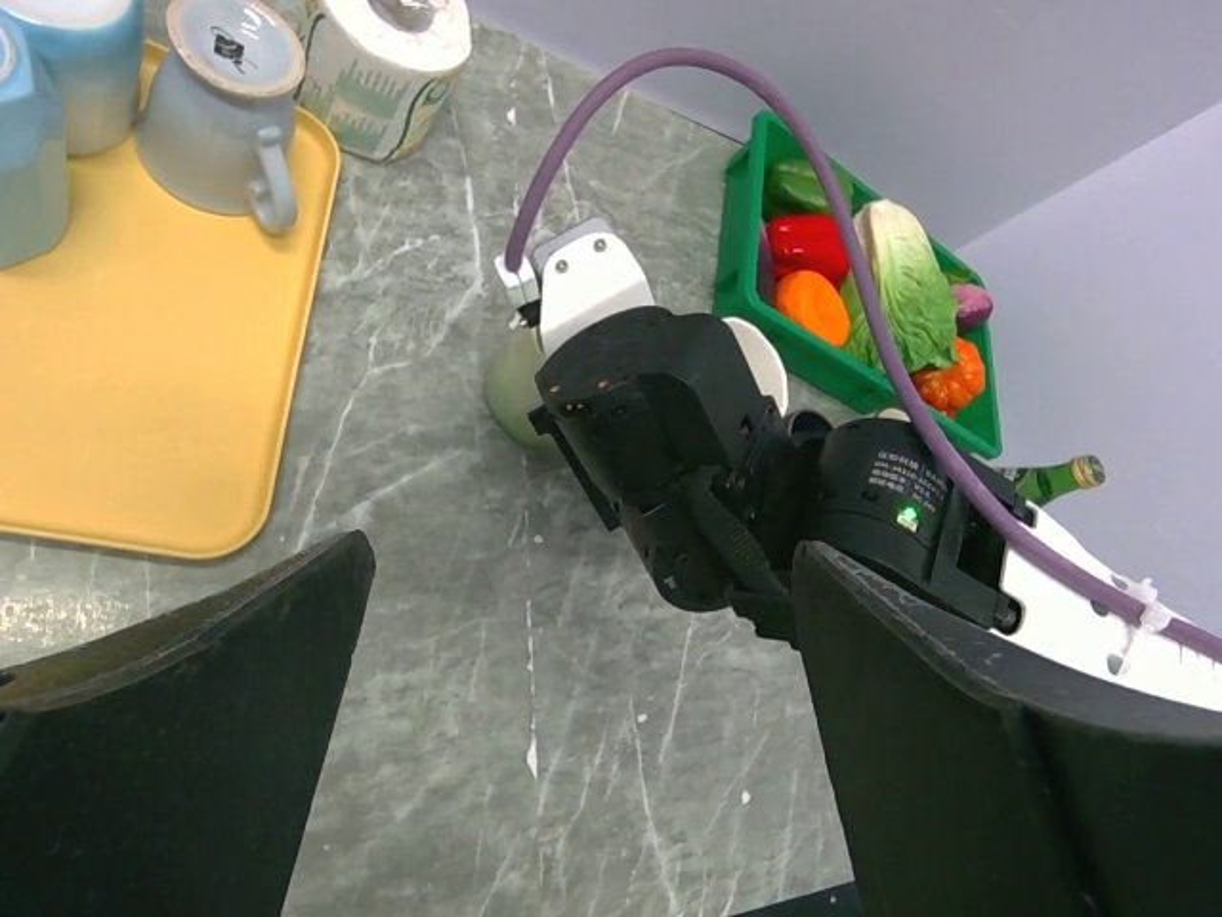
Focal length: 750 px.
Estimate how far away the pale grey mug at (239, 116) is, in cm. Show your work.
Real size ≈ 8.0 cm
Edges: (144, 111), (295, 119)
Size in pixels = √((295 - 144)² + (119 - 111)²) = 151 px
Distance from the camera = focal length × real size / size in pixels = 750 × 8.0 / 151 = 39.7 cm
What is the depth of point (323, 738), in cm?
12.7
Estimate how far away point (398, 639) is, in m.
0.44
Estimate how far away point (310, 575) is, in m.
0.12
